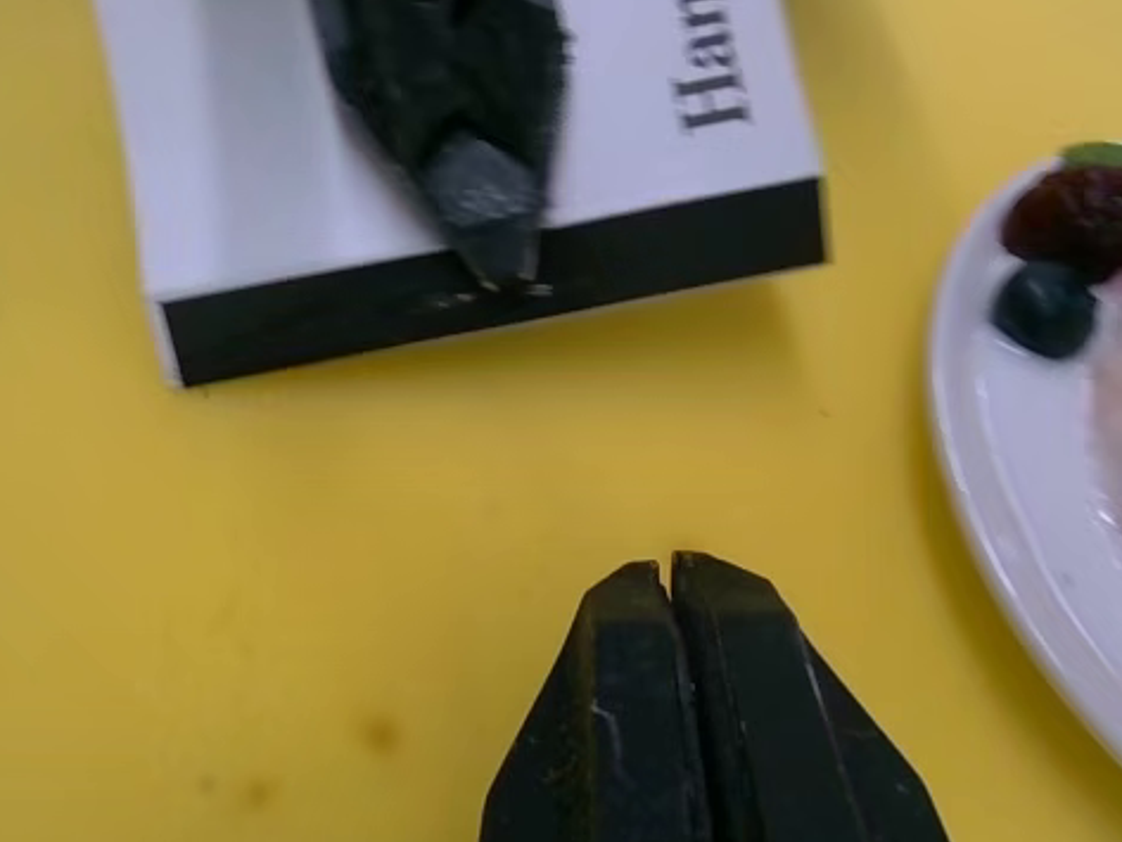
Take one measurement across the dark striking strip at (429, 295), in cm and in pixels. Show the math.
Real span ≈ 8.3 cm
Edge pixels: (173, 345), (820, 220)
Apparent span = sqrt((820 - 173)^2 + (345 - 220)^2) = 659 px
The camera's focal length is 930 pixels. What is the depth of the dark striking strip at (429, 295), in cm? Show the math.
Depth = focal length * real span / apparent span = 930 * 8.3 / 659 = 11.7 cm
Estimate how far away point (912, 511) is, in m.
0.124
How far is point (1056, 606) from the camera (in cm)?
11.4
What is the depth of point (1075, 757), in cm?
11.5
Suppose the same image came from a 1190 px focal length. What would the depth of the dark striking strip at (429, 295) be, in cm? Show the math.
Depth = focal length * real span / apparent span = 1190 * 8.3 / 659 = 15.0 cm
